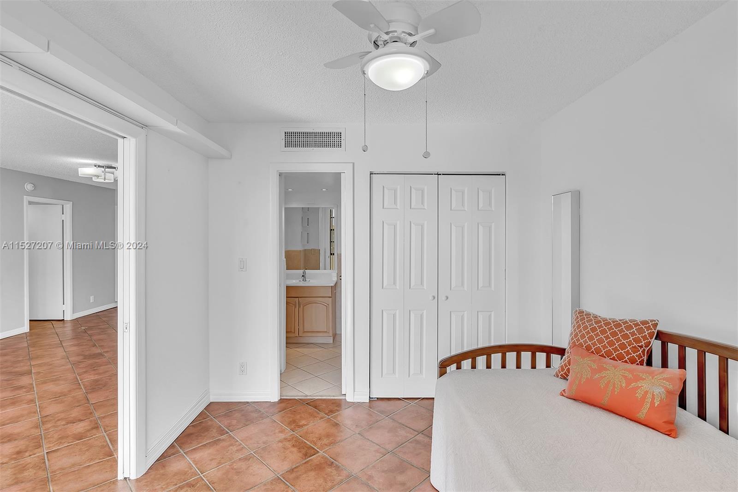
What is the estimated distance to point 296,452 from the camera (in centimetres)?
247

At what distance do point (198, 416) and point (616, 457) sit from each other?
115 inches

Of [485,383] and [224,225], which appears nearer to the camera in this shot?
[485,383]

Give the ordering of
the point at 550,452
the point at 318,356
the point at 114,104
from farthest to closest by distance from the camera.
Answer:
the point at 318,356 → the point at 114,104 → the point at 550,452

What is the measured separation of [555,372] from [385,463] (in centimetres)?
123

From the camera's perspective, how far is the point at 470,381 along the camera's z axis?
219cm

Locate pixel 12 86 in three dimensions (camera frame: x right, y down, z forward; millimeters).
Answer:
(-1422, -635, 1454)

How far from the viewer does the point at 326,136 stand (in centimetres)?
328

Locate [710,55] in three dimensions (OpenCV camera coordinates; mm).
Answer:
(1581, -882, 1691)

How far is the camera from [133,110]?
6.66ft

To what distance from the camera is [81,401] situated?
2863 mm

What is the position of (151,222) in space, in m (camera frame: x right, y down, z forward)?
(-1.43, -0.15, 2.39)

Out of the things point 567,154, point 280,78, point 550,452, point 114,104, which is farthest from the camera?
point 567,154

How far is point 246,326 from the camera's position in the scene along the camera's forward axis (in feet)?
10.8

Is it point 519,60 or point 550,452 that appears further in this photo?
point 519,60

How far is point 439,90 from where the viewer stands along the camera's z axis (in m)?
2.54

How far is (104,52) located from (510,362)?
367 cm

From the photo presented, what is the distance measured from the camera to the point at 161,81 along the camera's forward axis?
238 cm

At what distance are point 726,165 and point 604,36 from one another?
33.0 inches

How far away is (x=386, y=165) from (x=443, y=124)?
62 centimetres

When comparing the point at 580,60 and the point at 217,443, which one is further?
the point at 217,443

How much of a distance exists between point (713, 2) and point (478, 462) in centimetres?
223

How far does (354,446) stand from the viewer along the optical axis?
2.55 m
